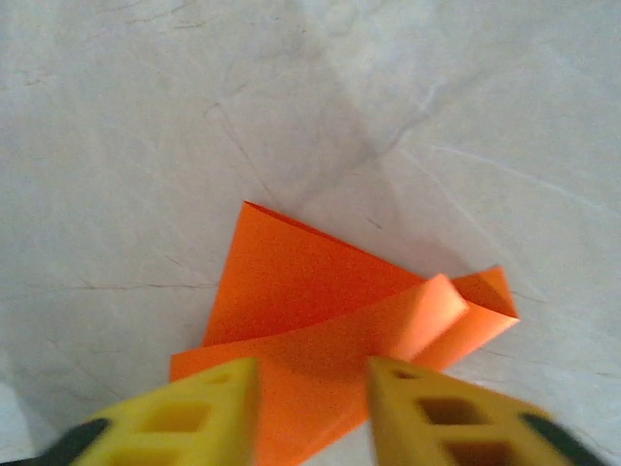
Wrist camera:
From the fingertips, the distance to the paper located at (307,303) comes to 2.7 cm.
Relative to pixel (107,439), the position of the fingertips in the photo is higher.
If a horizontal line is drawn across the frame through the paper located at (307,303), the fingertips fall below it.
